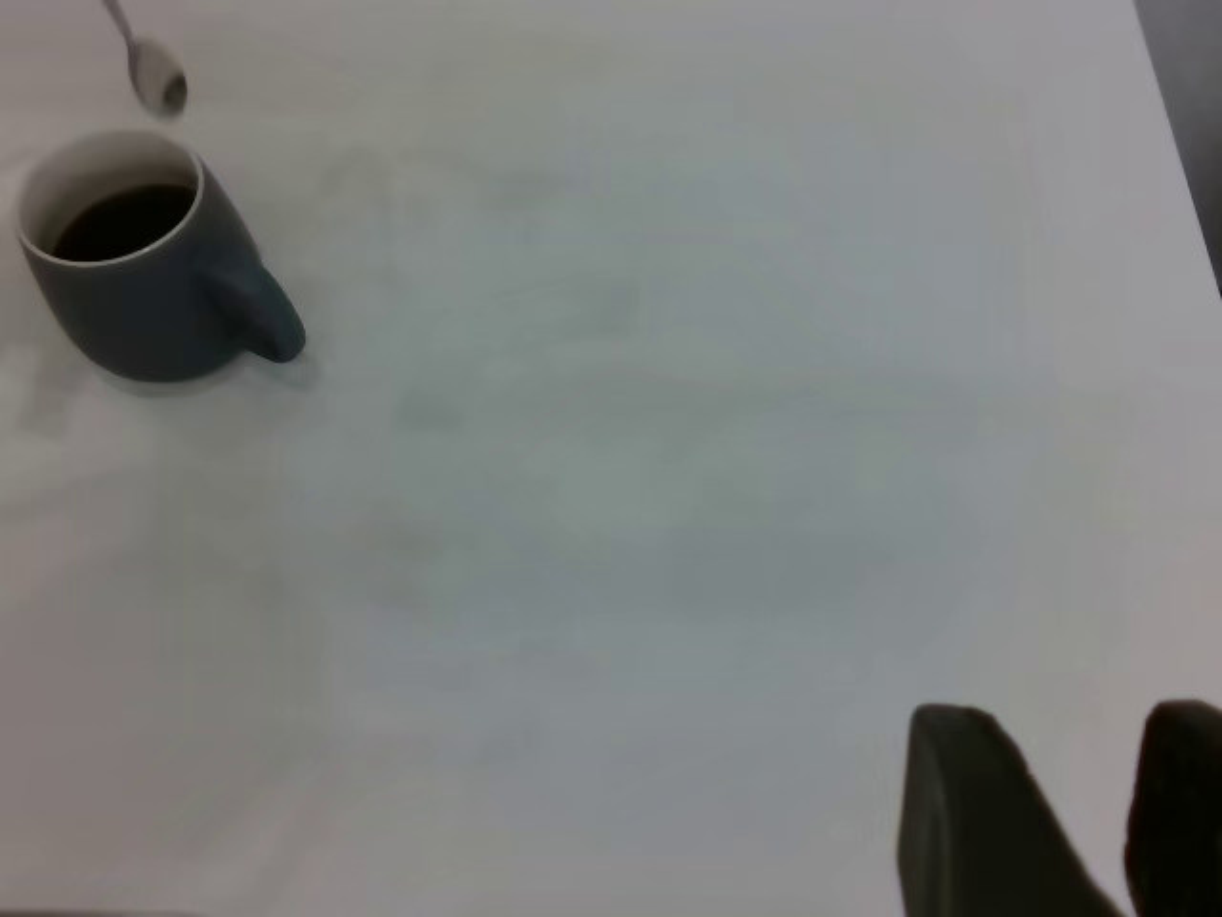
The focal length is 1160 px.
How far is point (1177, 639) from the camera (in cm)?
51.3
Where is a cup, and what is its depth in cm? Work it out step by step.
Position in the image: (134, 268)
Edges: (60, 322), (239, 216)
Apparent size = sqrt((239 - 60)**2 + (322 - 216)**2) = 208 px
Physical size ~ 9.6 cm
Depth = focal length * physical size / apparent size = 1160 * 9.6 / 208 = 53.5 cm
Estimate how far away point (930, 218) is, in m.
0.630
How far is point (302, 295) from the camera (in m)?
0.595
